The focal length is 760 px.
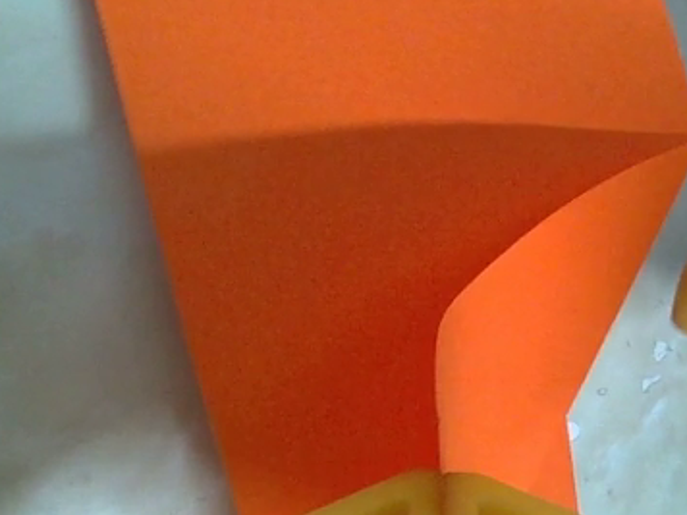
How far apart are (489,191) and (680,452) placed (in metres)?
0.136

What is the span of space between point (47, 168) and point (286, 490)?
0.208 ft

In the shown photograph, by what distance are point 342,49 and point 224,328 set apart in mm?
50

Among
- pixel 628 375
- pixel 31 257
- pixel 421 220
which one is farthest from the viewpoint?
pixel 628 375

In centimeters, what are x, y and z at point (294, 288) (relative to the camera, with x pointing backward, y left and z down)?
(-12.5, 0.8, 0.5)

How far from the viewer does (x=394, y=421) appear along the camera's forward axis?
134mm

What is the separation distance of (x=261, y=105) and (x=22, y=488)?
64mm

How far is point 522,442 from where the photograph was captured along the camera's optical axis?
15.2 centimetres

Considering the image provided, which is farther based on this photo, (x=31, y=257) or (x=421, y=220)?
(x=421, y=220)

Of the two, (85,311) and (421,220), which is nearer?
(85,311)

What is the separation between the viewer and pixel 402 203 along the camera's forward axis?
131 millimetres

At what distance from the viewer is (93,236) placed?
112 millimetres

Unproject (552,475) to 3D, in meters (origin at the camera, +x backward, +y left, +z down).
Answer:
(-0.165, -0.046, 0.048)

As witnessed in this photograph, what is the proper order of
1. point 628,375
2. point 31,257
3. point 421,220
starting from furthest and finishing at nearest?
point 628,375, point 421,220, point 31,257

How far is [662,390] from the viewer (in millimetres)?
215

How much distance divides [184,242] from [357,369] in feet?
0.118

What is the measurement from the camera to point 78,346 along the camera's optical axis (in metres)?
0.111

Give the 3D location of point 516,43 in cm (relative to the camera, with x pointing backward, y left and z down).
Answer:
(-14.1, -3.3, -4.1)

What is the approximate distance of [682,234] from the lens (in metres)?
0.219

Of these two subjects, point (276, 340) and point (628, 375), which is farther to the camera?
point (628, 375)

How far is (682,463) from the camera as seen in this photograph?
22.5 centimetres

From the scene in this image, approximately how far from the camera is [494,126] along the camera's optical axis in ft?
0.454

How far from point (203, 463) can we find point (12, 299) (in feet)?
0.128
